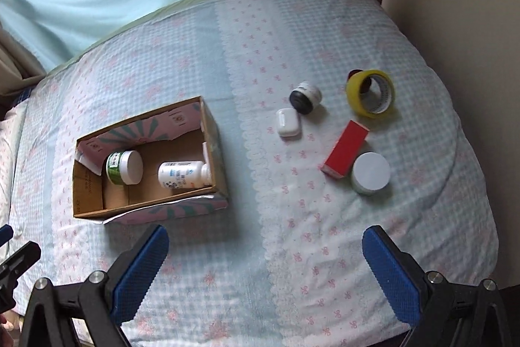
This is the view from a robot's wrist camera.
Which way, left or right, should the robot turn its wrist to bring the green-labelled white jar at 124,167 to the middle of the picture?
(1) right
(2) left

2

If the camera panned right, would the white-lidded jar at 370,173's distance from the centre of the view grow?
(1) no
(2) yes

1

Which way could the white bottle at 183,174 slide in the image and risk hitting the yellow tape roll, left or right?
(1) left
(2) right

2

If columns are counted from the image's left edge, is the white bottle at 183,174's column number minus the white-lidded jar at 370,173's positive or negative?
(1) positive
(2) negative

2

